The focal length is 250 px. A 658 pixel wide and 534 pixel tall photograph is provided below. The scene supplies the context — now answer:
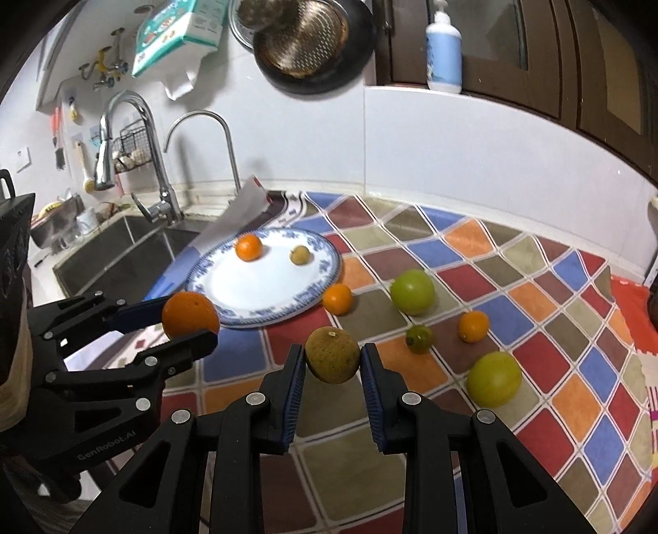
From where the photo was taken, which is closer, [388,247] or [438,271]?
[438,271]

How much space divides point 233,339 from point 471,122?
0.460 m

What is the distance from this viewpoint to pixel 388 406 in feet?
0.250

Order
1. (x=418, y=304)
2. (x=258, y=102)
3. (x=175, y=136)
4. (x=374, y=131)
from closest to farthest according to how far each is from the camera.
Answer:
(x=418, y=304), (x=374, y=131), (x=258, y=102), (x=175, y=136)

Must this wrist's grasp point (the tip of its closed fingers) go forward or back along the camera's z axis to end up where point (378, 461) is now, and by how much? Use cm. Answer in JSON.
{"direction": "forward", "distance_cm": 2.9}

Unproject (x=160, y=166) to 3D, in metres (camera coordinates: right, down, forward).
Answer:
(-0.431, -0.291, 0.479)

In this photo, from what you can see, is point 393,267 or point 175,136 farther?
point 175,136

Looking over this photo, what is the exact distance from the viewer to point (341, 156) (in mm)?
429

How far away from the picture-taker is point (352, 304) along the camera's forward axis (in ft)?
0.964

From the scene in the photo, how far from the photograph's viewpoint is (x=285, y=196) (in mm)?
491

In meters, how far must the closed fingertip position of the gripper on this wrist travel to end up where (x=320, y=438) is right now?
0.102

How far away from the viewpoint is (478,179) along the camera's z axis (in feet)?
1.161

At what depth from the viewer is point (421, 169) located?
38.8cm

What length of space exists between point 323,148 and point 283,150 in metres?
0.089

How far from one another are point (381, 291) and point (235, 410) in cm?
25.7

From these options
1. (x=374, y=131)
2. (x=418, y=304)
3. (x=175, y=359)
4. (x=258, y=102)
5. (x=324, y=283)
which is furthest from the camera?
(x=258, y=102)

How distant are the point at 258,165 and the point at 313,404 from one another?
1.627 feet

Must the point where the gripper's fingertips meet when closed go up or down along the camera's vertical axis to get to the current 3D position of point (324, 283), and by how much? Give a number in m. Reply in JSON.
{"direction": "up", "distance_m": 0.035}

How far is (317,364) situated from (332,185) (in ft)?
1.395

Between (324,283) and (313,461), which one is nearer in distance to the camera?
(313,461)

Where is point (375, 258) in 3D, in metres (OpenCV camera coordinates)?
(0.063, -0.035, 0.364)

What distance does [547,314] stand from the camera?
0.254 metres

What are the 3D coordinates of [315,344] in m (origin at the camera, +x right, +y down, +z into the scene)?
(-0.008, 0.029, 0.116)

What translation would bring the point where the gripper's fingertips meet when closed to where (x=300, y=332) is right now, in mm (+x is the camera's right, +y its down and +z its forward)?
(-35, 17, 135)

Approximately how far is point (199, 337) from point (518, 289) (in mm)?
385

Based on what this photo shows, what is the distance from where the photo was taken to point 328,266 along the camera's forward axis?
33.4 cm

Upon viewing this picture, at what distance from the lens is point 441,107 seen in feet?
1.001
